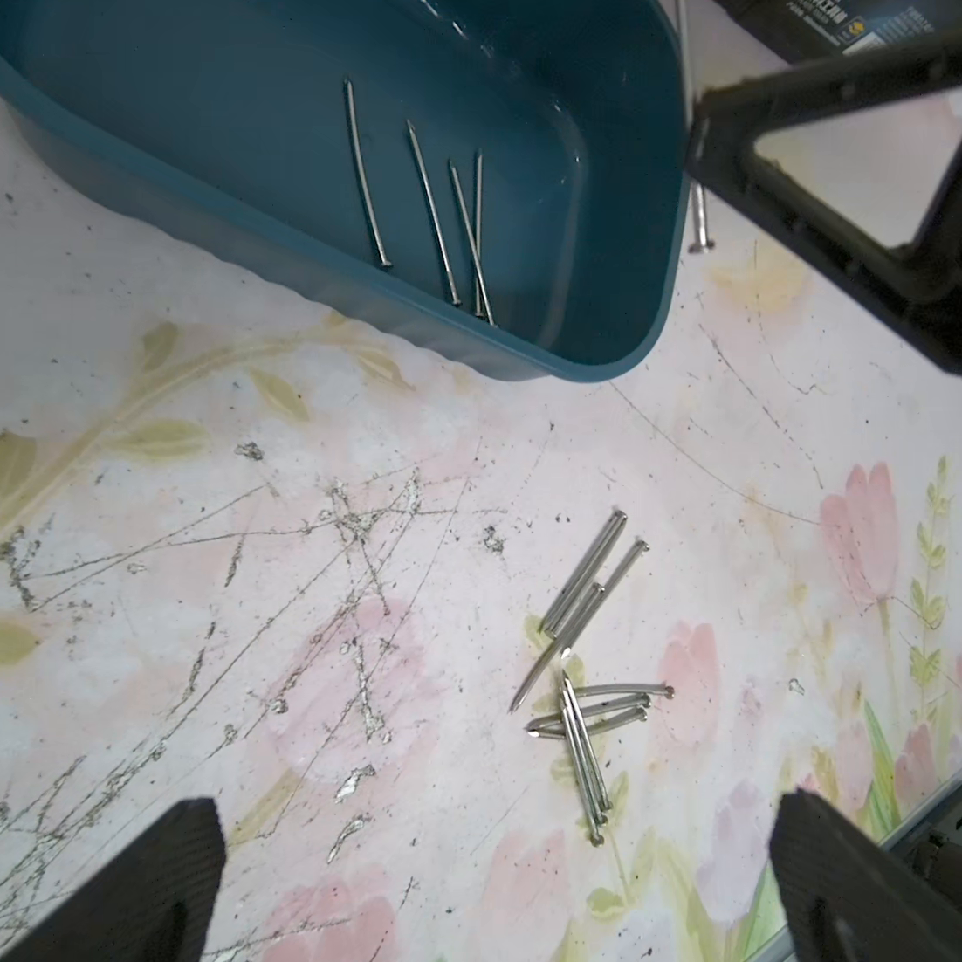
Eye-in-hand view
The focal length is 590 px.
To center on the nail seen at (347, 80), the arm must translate left.
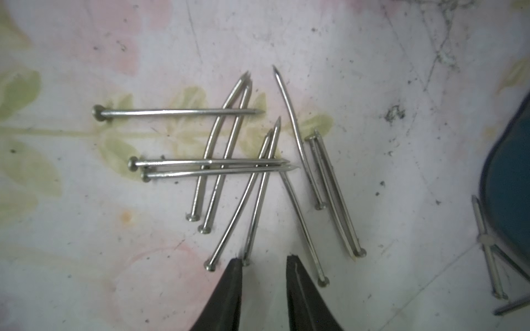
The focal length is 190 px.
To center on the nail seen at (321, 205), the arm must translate right.
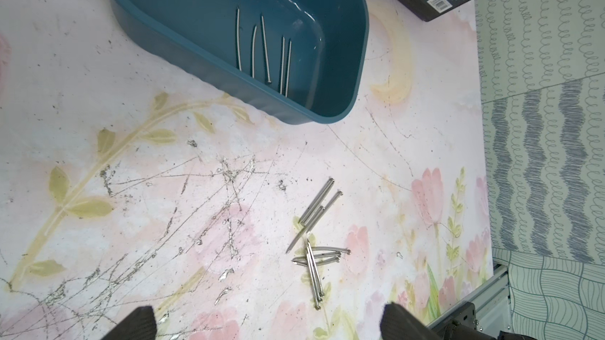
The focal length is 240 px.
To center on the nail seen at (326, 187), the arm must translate right.
